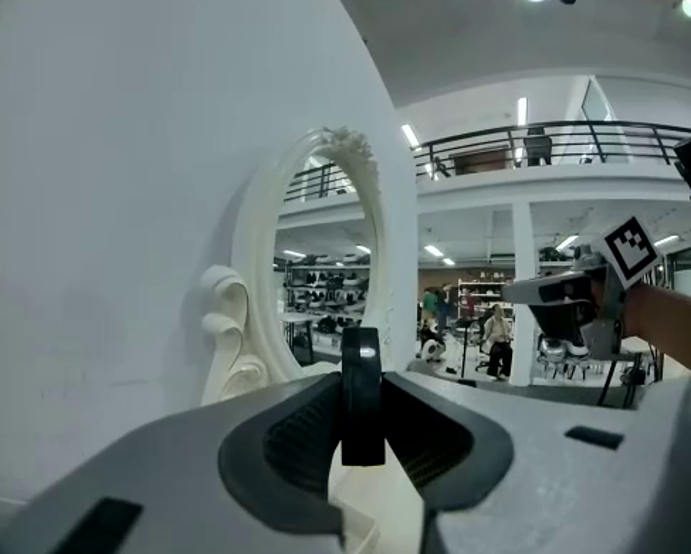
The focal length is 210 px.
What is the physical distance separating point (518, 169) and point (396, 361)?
310.6 cm

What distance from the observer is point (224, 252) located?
326 millimetres

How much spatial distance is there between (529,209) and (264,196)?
3.222 meters

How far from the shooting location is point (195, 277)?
290mm

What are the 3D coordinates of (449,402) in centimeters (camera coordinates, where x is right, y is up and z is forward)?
(4.0, -5.0, 7.2)

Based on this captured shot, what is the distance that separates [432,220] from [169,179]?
12.902 feet

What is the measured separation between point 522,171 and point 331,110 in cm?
307.2

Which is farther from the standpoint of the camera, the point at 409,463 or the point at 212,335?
the point at 212,335

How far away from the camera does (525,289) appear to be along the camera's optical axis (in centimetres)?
20.2

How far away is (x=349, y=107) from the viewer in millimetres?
636

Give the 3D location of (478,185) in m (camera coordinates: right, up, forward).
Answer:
(1.848, 1.275, 2.521)

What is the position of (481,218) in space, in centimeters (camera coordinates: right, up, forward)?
(225.5, 97.5, 309.0)

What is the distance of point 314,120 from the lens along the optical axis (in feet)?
1.597

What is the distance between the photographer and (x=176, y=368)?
0.856 feet

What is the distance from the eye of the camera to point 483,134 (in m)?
2.615

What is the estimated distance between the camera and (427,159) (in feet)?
10.460

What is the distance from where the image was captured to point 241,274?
0.949ft

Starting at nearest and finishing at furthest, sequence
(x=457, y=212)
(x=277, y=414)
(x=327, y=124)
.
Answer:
1. (x=277, y=414)
2. (x=327, y=124)
3. (x=457, y=212)

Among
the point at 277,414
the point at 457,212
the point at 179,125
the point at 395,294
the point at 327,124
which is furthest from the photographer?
the point at 457,212

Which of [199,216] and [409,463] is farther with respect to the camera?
[199,216]

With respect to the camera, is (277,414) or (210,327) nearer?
(277,414)

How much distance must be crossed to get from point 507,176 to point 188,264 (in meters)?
3.415

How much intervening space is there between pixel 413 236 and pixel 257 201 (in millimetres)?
1017
